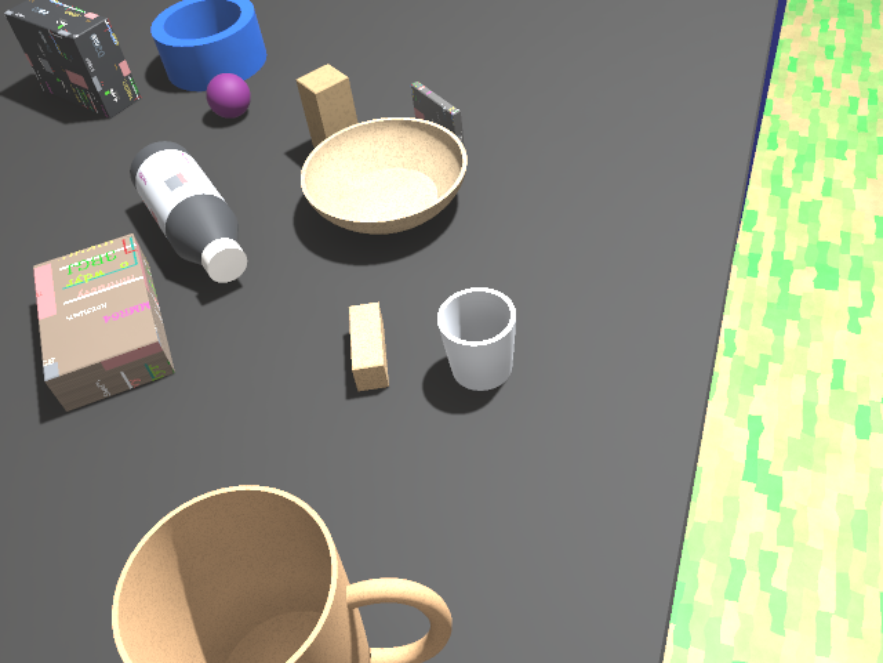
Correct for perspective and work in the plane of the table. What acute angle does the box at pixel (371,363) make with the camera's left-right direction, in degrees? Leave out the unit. 84
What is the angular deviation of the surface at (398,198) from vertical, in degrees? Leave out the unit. 90
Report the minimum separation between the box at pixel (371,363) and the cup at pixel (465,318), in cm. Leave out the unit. 4.0
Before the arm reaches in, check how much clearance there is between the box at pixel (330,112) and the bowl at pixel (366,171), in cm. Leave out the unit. 1.5
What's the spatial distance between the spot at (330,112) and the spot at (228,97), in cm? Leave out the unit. 12.1
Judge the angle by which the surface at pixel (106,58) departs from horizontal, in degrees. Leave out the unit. 90
